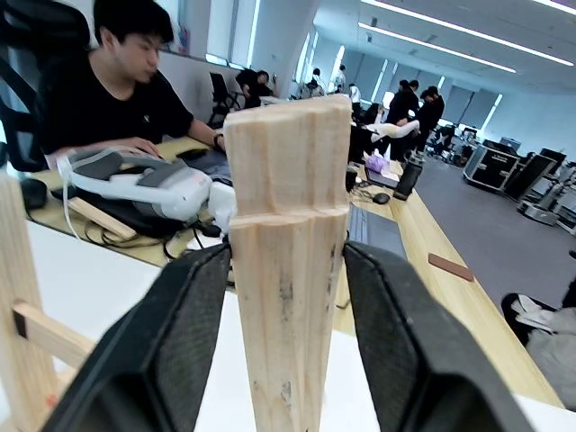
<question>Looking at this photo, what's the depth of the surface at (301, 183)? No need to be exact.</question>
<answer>0.09 metres or so.</answer>
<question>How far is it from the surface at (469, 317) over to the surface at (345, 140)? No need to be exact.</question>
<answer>Roughly 0.71 metres.</answer>
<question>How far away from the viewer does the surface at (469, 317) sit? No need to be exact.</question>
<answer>The camera is 0.63 metres from the surface at (469, 317).</answer>
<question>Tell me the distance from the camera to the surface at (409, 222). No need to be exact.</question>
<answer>Its depth is about 1.11 metres.</answer>
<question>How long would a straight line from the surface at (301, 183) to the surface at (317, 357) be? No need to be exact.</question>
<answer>0.07 metres</answer>
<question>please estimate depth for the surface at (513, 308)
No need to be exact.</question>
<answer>Roughly 1.14 metres.</answer>
